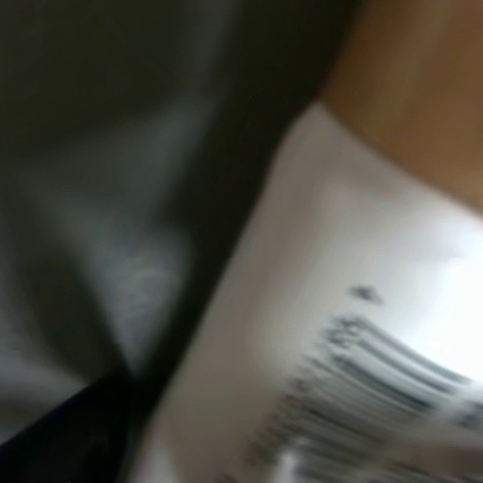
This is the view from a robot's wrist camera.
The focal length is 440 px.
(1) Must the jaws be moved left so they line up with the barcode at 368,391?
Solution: no
